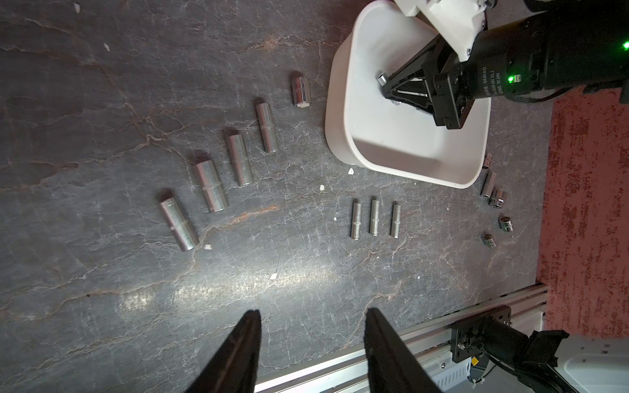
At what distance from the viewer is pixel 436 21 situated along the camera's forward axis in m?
0.196

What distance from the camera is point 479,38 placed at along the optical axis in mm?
205

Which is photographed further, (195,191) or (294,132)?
(294,132)

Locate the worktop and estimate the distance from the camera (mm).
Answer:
(101, 101), 184 mm

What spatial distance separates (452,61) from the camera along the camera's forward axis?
21.0 centimetres

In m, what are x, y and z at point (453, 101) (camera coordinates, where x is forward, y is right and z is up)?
(0.219, 0.140, 0.088)

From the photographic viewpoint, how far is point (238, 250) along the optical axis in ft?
0.788

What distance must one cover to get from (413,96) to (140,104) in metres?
0.296

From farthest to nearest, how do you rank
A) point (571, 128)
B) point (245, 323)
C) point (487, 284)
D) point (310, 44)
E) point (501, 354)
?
point (571, 128) → point (487, 284) → point (501, 354) → point (310, 44) → point (245, 323)

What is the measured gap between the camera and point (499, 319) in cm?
47.6

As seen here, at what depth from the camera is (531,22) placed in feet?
0.592

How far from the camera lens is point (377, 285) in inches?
13.06

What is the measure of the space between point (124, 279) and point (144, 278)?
0.049ft

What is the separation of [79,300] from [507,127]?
0.704 metres

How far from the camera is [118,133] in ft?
0.623

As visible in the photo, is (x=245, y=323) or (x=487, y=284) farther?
(x=487, y=284)

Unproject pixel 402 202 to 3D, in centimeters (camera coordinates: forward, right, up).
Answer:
(34.3, 14.0, -1.1)

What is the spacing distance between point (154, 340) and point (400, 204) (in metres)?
0.338

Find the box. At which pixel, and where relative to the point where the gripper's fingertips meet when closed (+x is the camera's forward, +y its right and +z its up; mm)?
(336, 136), offset (145, 27, 110)
